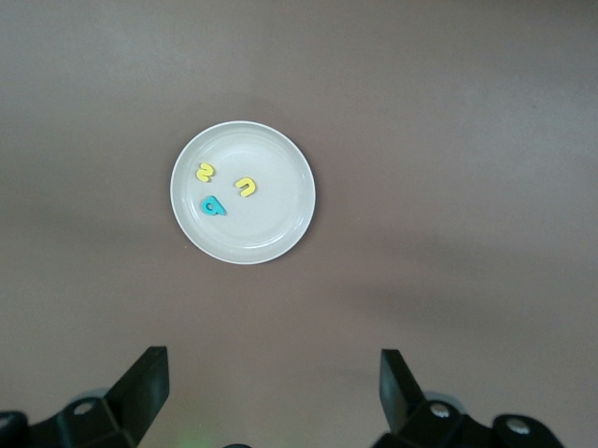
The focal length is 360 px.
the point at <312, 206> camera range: 49.9 centimeters
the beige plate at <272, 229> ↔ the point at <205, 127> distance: 17.0 centimeters
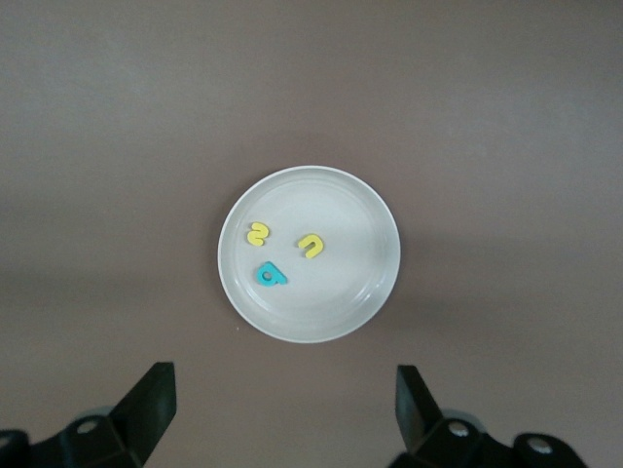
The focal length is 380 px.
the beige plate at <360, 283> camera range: 43.9 centimeters
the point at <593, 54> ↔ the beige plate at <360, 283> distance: 36.2 centimeters
